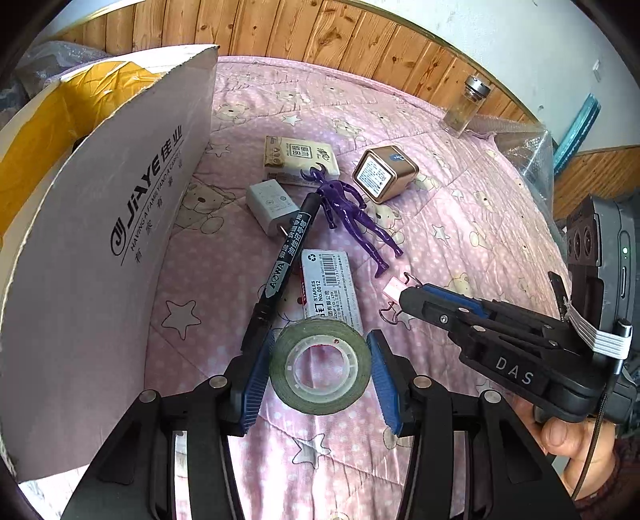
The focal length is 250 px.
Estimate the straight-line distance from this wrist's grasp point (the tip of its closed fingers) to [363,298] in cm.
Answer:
7.4

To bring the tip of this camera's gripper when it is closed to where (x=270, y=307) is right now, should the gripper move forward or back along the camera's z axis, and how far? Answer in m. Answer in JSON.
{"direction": "forward", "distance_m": 0.025}

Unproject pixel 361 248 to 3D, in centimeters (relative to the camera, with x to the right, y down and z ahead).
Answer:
(3.7, -2.1, 21.8)

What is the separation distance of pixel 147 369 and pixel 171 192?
127mm

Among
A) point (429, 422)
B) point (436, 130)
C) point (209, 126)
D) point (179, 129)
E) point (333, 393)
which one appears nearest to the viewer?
point (429, 422)

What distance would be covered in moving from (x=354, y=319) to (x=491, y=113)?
2.747 ft

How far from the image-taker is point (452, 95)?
49.8cm

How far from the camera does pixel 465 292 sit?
23.3cm

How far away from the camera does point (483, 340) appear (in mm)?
89

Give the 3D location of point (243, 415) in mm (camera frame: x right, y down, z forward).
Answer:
(-25, 46, 66)

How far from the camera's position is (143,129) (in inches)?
3.32

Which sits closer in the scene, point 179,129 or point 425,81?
point 179,129

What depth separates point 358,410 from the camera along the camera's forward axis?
0.493ft

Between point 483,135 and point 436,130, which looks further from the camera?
point 483,135

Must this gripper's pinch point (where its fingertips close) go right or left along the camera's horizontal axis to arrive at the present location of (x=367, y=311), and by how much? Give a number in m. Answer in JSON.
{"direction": "right", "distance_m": 0.037}

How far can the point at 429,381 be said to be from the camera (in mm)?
75

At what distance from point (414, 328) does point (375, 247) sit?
8.2cm

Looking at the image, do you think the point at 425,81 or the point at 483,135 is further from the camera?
the point at 483,135

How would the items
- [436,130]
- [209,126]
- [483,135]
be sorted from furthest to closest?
[483,135], [436,130], [209,126]

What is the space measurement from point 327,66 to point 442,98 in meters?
0.343

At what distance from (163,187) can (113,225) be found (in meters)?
0.065

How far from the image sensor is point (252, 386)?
3.07 inches

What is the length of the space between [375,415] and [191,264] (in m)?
0.174

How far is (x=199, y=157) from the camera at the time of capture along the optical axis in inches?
8.38

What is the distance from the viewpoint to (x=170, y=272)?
0.520 ft

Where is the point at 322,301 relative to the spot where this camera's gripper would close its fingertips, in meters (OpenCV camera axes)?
(0.002, -0.014, 0.036)

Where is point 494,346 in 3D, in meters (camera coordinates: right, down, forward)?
(0.075, 0.033, 0.083)
